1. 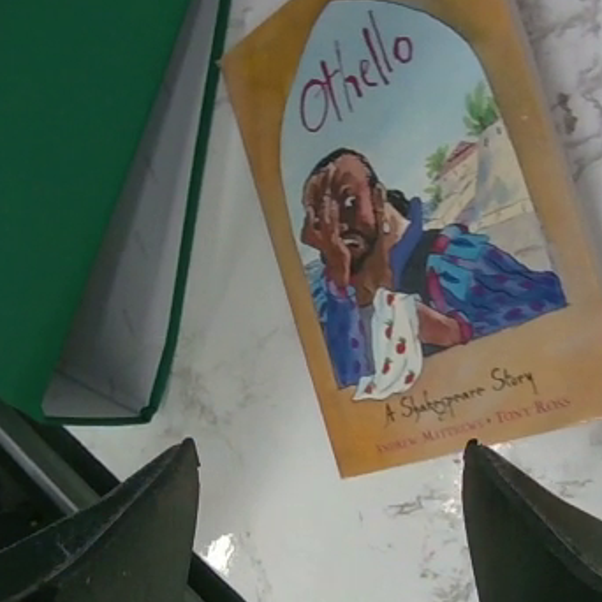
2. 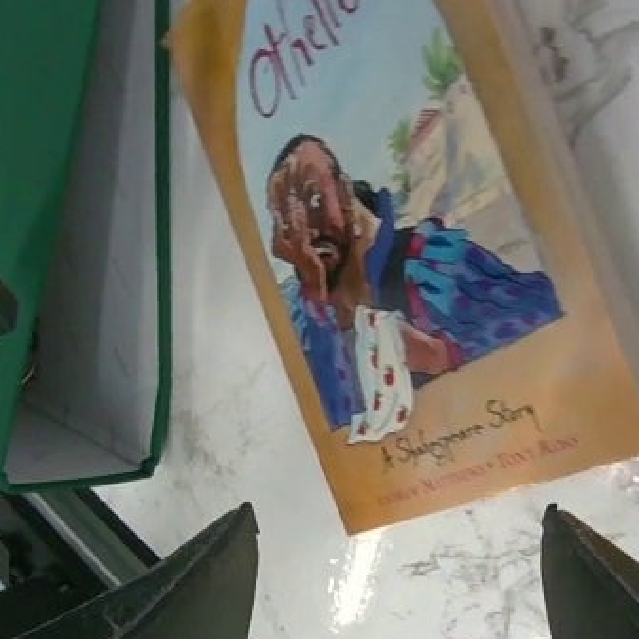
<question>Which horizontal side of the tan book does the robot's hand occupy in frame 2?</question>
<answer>left</answer>
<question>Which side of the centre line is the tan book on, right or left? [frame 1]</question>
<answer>right</answer>
